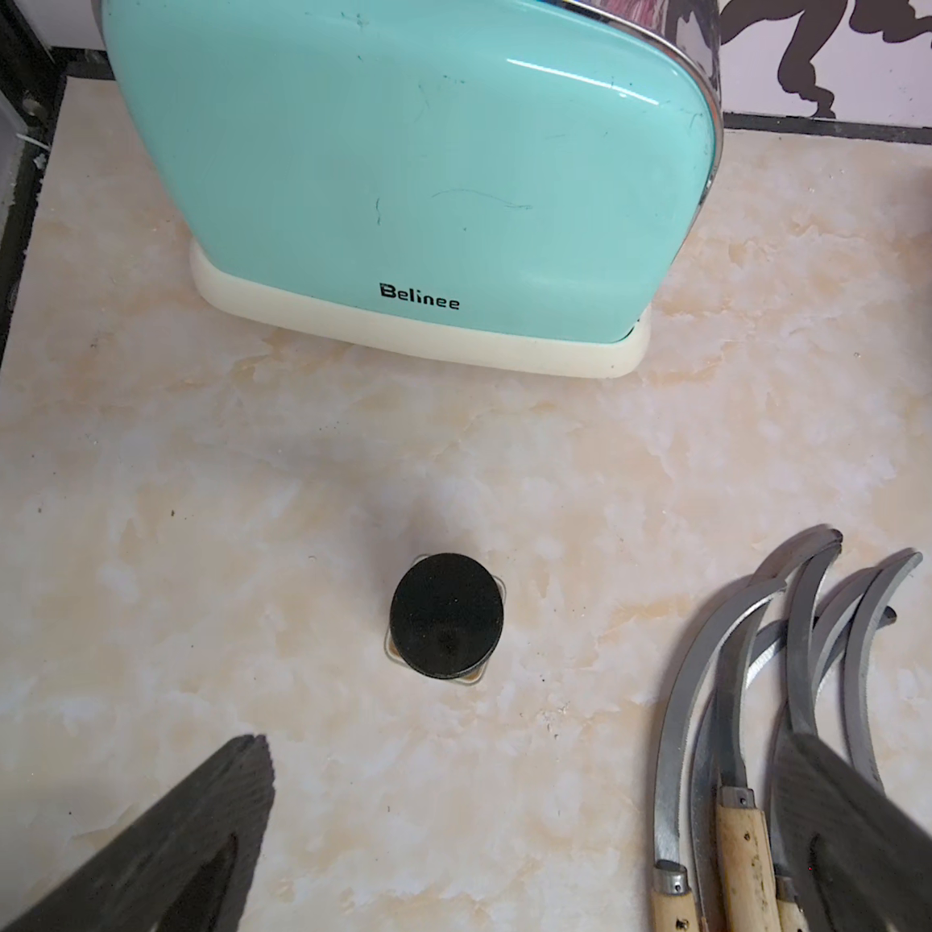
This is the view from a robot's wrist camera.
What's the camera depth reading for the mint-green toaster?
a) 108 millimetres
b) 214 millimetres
b
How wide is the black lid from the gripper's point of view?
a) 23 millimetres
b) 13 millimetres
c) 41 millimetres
c
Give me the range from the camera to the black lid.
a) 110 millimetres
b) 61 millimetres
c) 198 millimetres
c
